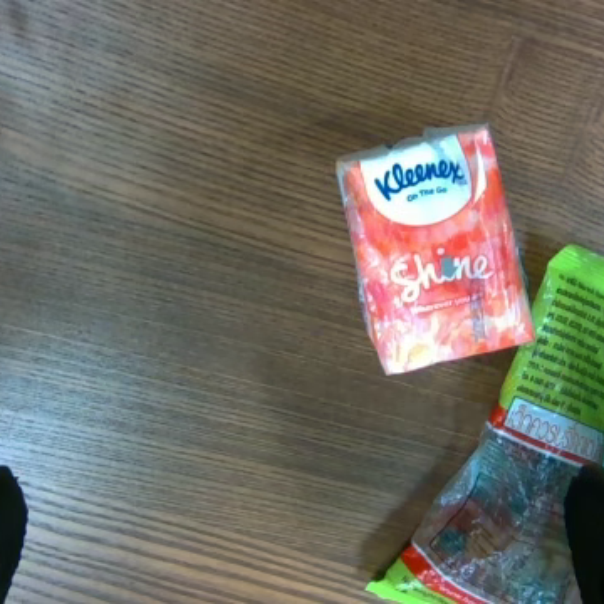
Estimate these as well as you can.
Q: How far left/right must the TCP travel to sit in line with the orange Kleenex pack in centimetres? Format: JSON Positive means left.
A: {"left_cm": -4.7}
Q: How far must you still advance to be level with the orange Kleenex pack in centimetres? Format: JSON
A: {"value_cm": 9.3}
